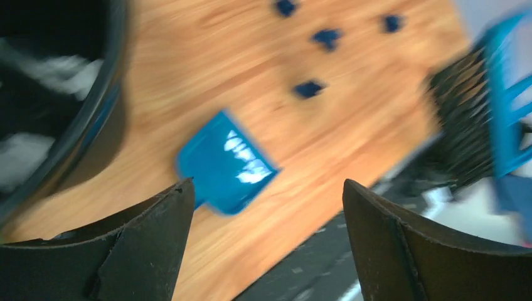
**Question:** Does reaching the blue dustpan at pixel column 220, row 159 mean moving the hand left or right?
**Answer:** That's left.

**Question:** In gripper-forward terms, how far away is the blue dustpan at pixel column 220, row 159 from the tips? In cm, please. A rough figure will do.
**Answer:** I'd say 15cm.

